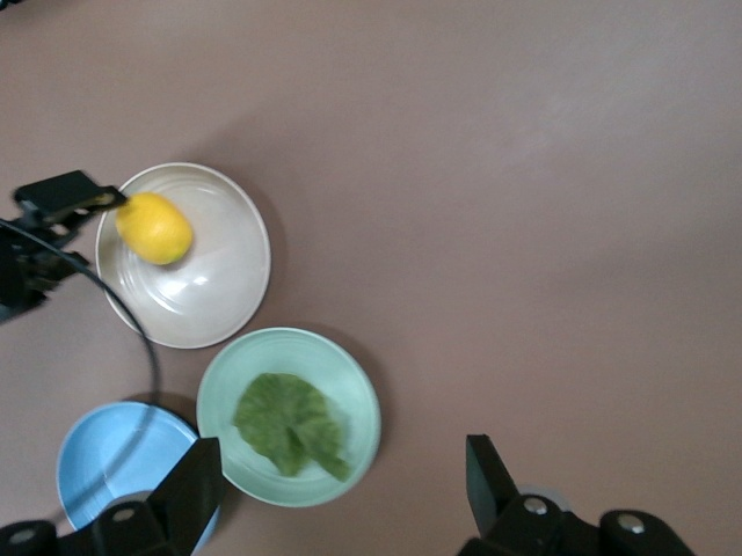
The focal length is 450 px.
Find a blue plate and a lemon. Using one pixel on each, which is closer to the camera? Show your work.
Blue plate: at (124, 446), depth ≈ 53.0 cm
Lemon: at (155, 231), depth ≈ 43.0 cm
Compare the depths: 43.0 < 53.0
Closer to the camera: lemon
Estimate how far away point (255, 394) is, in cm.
48.7
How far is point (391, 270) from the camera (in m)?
0.474
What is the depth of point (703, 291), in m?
0.436
